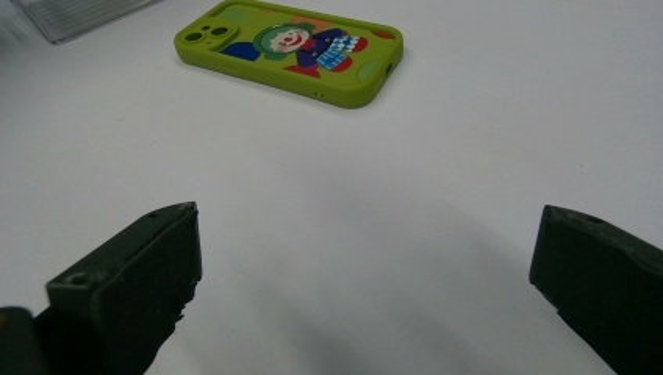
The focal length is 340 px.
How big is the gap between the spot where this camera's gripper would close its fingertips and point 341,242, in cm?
4.2

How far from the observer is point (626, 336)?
0.07 m

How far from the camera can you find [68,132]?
207 millimetres

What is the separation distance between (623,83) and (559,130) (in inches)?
2.43

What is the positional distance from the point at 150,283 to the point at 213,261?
85 mm

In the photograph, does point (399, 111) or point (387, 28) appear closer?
point (399, 111)

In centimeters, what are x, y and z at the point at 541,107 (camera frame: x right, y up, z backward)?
(12.0, 4.6, -19.2)

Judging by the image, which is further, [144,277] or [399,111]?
[399,111]

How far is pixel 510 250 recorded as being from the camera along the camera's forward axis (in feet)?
0.47

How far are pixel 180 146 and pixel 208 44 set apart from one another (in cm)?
8.4

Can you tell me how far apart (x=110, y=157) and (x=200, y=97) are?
0.209ft

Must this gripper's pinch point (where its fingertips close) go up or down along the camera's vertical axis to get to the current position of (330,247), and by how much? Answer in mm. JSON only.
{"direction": "down", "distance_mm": 20}

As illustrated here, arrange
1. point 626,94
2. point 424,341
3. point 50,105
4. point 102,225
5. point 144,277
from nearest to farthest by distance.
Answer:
point 144,277 < point 424,341 < point 102,225 < point 626,94 < point 50,105

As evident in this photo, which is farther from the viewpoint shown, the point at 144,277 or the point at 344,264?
the point at 344,264

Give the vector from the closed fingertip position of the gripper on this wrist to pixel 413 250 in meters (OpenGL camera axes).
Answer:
(0.026, -0.020, -0.033)

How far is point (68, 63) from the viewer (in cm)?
25.5

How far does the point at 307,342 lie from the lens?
0.413 ft

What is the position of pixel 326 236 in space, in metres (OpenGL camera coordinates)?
(-0.002, -0.022, -0.152)

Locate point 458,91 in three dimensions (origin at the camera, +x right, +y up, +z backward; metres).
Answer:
(0.077, 0.058, -0.205)

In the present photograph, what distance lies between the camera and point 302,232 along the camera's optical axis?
6.07 inches

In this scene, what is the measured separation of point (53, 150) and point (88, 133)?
0.02 meters

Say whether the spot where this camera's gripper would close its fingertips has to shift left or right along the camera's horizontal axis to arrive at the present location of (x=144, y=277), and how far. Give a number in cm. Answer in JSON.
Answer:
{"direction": "left", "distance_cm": 4.5}

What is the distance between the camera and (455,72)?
8.48 inches

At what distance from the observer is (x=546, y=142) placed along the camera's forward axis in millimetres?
176

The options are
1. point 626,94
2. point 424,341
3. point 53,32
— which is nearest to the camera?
point 424,341

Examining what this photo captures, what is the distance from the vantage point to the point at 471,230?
0.15 meters

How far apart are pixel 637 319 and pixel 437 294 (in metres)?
0.07
